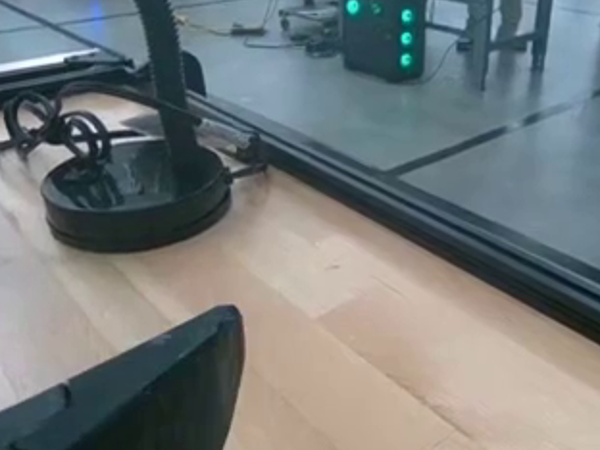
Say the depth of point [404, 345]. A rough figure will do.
33 centimetres
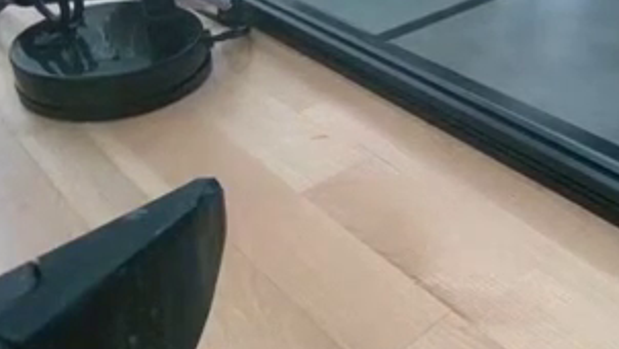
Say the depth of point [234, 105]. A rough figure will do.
44 centimetres
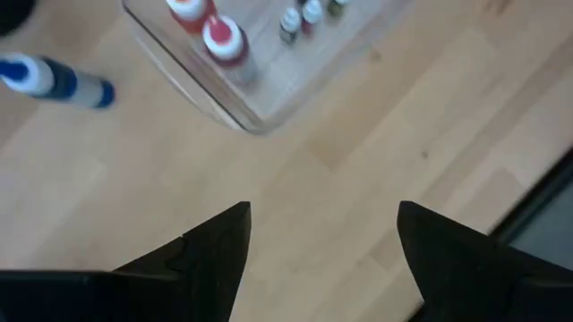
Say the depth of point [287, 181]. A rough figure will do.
32 centimetres
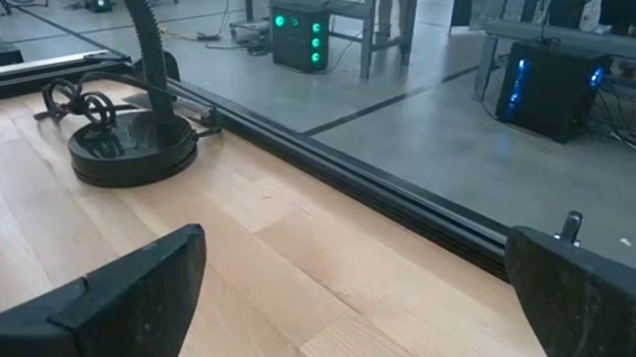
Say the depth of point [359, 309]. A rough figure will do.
29 centimetres
